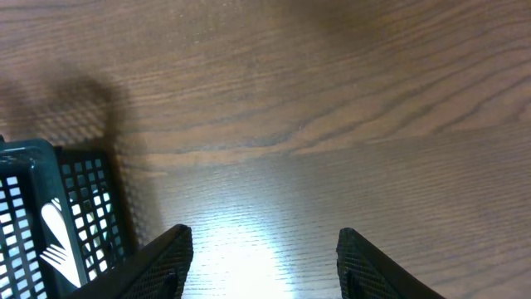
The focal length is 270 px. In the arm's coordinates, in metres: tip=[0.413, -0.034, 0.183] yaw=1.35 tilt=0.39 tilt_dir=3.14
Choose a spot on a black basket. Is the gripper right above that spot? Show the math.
Black basket: at (31, 178)
Where the gripper would land: (280, 171)
Offset right in the image: about -0.288 m
Offset up in the image: about -0.011 m
Image right, in the arm's axes = (cos(yaw), sin(yaw)) = (cos(1.35), sin(1.35)) = (0.219, 0.976)
Image up, in the arm's axes = (-sin(yaw), cos(yaw)) = (-0.976, 0.219)
Move = offset right * image right + offset up * image up = -0.288 * (0.219, 0.976) + (-0.011) * (-0.976, 0.219) = (-0.052, -0.283) m
Goal = tip + move = (0.413, -0.034) + (-0.052, -0.283) = (0.361, -0.317) m
Distance to move = sqrt((-0.052)^2 + (-0.283)^2) = 0.288 m
Lined up (within 0.02 m)? 0.288 >= 0.02, so no
